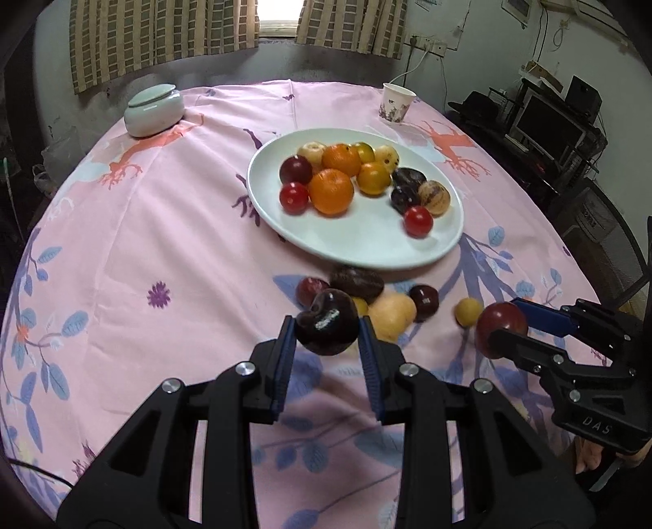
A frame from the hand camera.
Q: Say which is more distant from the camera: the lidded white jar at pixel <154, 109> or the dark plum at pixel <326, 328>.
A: the lidded white jar
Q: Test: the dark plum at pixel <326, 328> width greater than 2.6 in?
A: nope
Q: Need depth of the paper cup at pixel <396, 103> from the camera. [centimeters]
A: approx. 42.7 cm
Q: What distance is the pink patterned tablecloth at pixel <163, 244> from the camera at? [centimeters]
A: approx. 22.0 cm
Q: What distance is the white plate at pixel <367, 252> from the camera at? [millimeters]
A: approx. 242 mm
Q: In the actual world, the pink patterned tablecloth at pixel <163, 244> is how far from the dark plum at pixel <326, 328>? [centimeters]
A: approx. 20.4 cm
